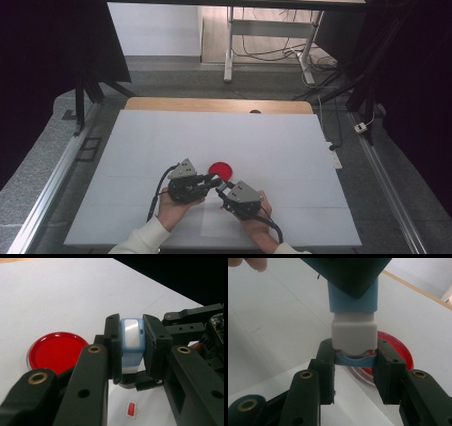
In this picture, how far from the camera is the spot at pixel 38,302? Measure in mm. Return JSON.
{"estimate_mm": 278}

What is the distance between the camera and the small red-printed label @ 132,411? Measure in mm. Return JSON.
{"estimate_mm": 180}

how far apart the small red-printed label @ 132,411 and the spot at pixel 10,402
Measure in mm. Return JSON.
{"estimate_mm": 155}

